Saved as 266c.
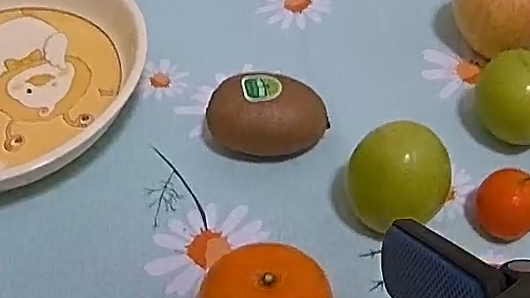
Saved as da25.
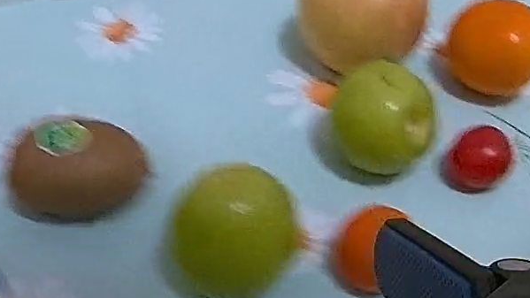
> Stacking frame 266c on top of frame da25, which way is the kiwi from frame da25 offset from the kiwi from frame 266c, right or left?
Left
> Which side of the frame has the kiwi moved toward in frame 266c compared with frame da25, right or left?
Right
